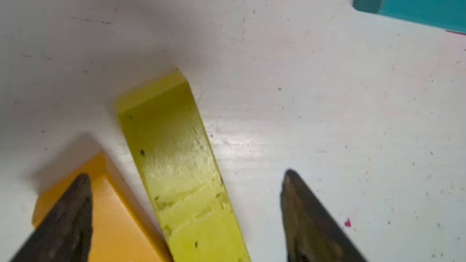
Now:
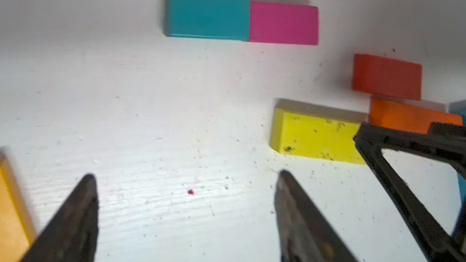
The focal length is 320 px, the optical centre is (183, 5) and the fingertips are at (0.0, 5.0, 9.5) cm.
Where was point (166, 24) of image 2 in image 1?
out of view
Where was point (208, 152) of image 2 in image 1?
[377, 175]
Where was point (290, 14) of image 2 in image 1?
out of view
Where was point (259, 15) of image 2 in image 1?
out of view
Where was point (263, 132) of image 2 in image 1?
[444, 156]
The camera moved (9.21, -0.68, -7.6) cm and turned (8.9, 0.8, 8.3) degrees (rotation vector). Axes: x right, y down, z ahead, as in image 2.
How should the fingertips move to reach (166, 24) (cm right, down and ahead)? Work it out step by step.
In image 1: out of view, so can't triangulate
Depth by eye ≈ 22.0 cm
Right of the camera = (x - centre x) * depth / focal length = (166 - 183) * 22.0 / 320 = -1.2 cm
Down from the camera = (y - centre y) * depth / focal length = (24 - 5) * 22.0 / 320 = 1.3 cm
Offset = (right, down, depth) - fingertips = (-1.2, 1.3, 22.0) - (0.0, 5.0, 9.5) = (-1.2, -3.7, 12.5) cm
Is that point where the fingertips would close? no
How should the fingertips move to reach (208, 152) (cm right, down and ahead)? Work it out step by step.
In image 1: (377, 175)
Lens distortion: small
Without the rotation = (377, 175) rotated by (-8.9, -0.8, -8.3) degrees = (417, 209)
Parallax in x = 417 - 208 = 209 px
Pixels from centre = 417 - 183 = 234 px
Depth = (focal length * move right - pixels from centre * move ahead) / parallax = (320 * 9.21 - 234 * (-7.6)) / 209 = (2947.2 - (-1778.4)) / 209 = 4725.6 / 209 = 22.6 cm
Right of the camera ≈ 1.8 cm
Down from the camera ≈ 9.7 cm
Offset = (right, down, depth) - fingertips = (1.8, 9.7, 22.6) - (0.0, 5.0, 9.5) = (1.8, 4.7, 13.1) cm
Is that point where the fingertips would close? no
